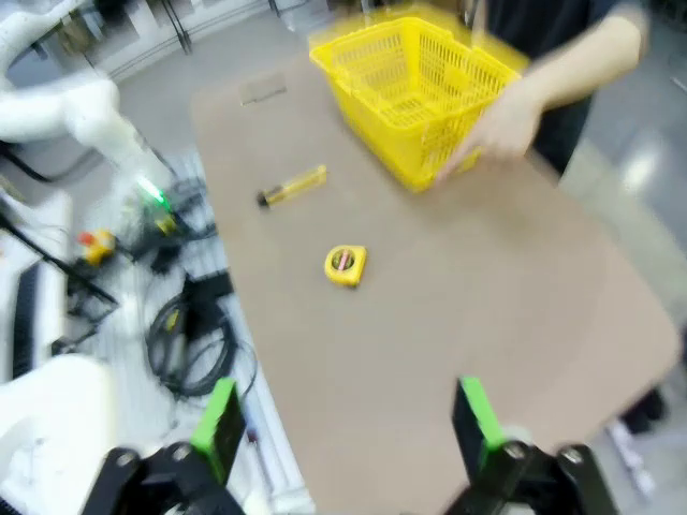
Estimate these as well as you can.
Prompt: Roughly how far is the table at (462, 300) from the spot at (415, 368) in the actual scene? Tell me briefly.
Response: Around 12.0 centimeters, point to point.

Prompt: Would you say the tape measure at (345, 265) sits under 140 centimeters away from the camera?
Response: Yes.

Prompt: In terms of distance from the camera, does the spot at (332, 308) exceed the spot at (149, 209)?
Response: No.

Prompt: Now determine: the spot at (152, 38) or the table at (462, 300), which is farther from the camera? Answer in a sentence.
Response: The more distant is the spot at (152, 38).

